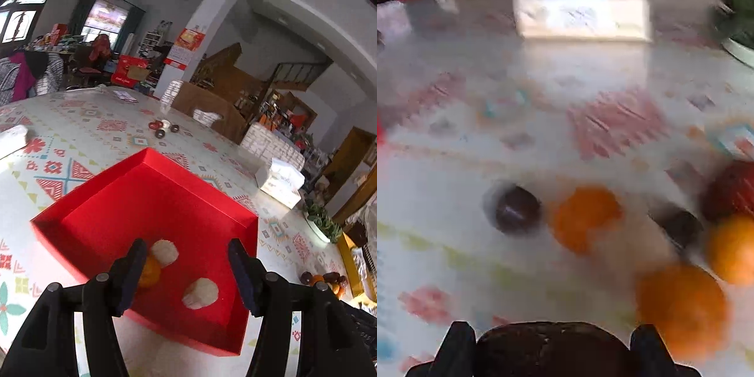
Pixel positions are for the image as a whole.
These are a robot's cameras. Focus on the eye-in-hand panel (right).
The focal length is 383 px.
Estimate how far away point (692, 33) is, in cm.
36.5
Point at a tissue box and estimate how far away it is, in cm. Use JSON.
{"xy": [581, 11], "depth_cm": 34.3}
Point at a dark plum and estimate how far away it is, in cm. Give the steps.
Location: (517, 207)
Opposite edges: (494, 209), (541, 209)
Size in the image = 541 - 494 = 47 px
Actual size: about 2.3 cm
Distance from the camera = focal length * actual size / size in the image = 383 * 2.3 / 47 = 18.7 cm
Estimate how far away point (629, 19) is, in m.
0.337
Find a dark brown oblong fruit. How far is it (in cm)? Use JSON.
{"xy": [553, 373], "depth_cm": 9.5}
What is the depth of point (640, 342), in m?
0.101
